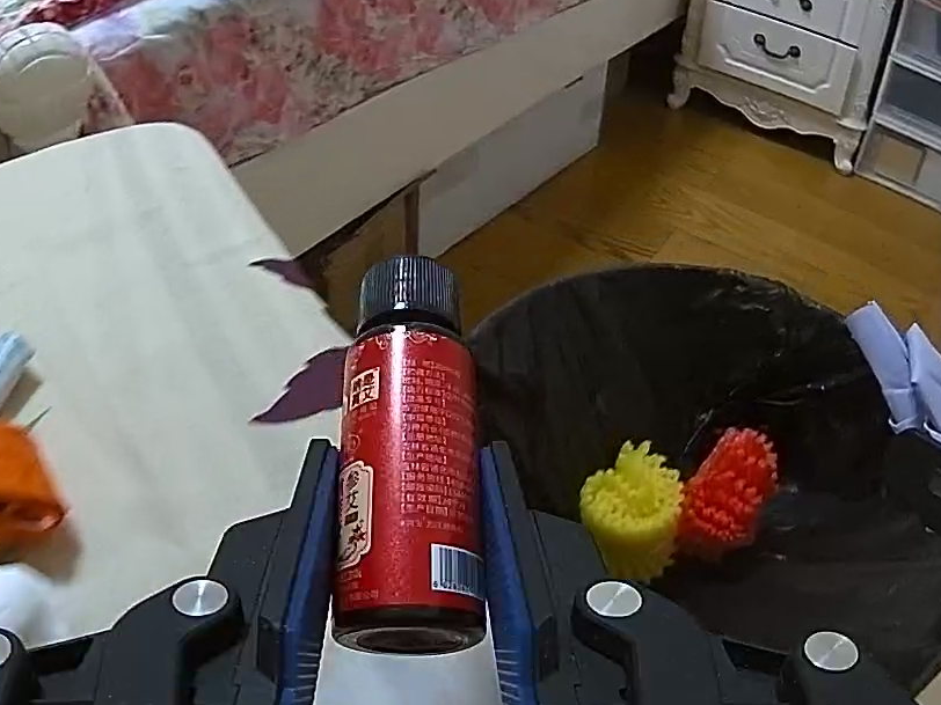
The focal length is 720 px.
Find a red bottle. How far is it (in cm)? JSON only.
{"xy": [411, 573], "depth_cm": 9.3}
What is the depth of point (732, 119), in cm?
179.6
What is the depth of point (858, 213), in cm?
147.2
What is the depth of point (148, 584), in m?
0.169
